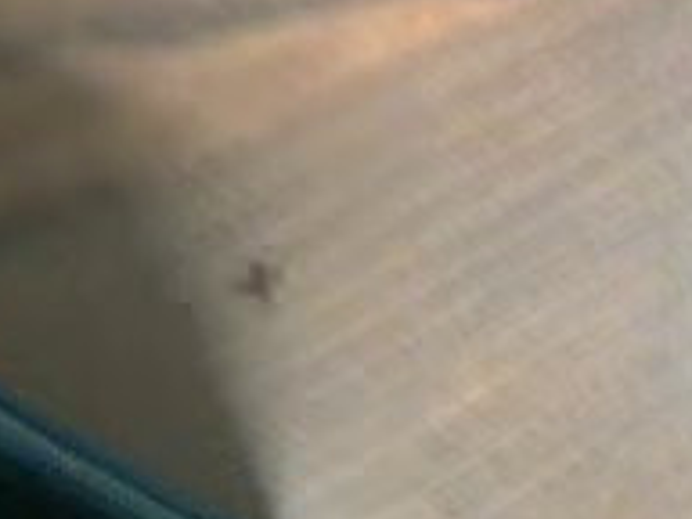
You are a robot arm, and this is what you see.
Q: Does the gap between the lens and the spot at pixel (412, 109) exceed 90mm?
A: yes
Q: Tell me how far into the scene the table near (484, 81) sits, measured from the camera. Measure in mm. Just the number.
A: 166
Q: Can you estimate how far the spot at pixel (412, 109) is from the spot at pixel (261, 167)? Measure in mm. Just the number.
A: 24
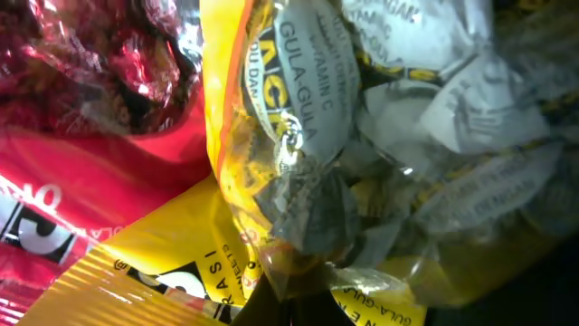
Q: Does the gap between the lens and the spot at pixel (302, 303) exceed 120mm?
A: no
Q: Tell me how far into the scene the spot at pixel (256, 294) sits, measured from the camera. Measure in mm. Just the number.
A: 66
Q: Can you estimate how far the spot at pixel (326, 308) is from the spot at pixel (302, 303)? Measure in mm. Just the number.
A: 5
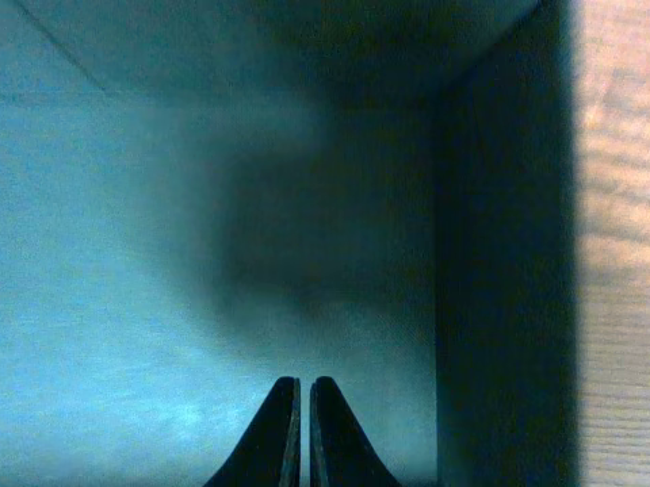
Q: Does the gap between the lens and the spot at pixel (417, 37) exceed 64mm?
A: yes
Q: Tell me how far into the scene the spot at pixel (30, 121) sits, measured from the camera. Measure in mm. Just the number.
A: 146
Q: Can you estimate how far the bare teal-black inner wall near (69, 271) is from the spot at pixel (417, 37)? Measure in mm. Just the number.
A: 133
